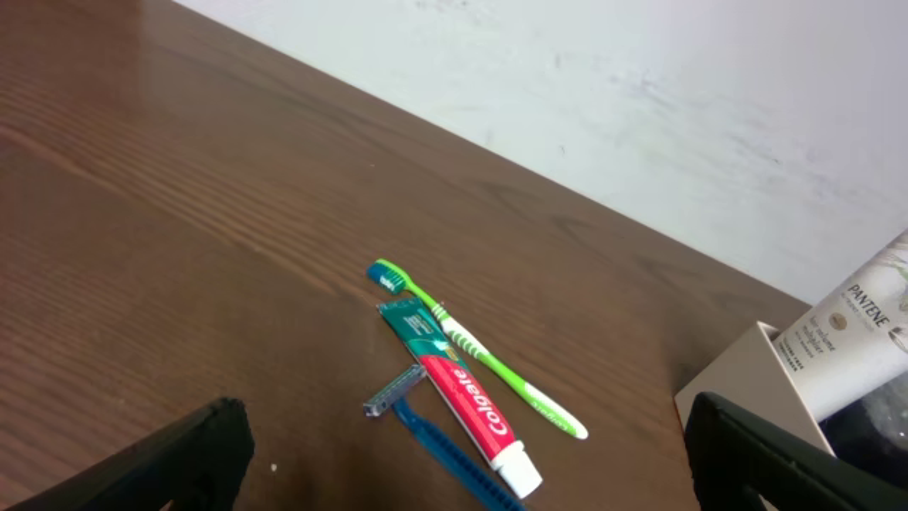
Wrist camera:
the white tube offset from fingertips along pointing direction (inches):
5
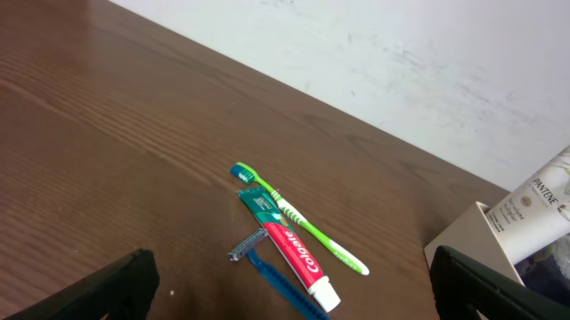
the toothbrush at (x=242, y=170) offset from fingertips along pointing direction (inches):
9
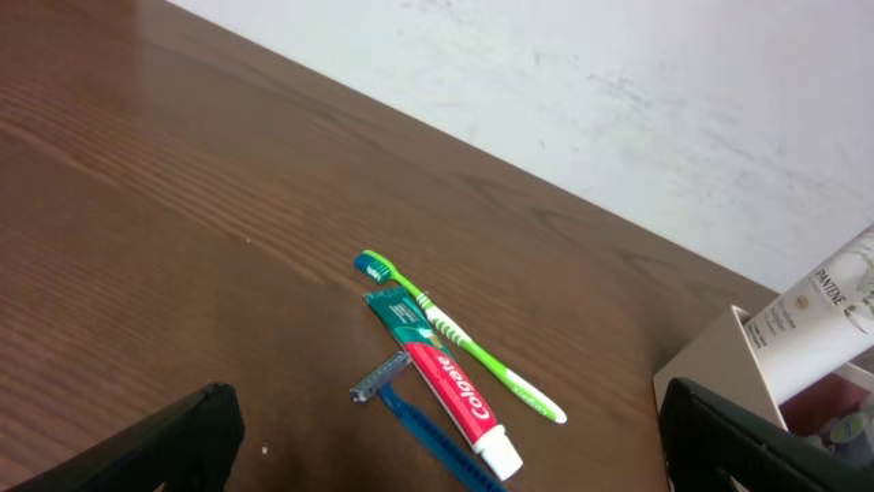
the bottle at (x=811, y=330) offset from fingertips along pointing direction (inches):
5
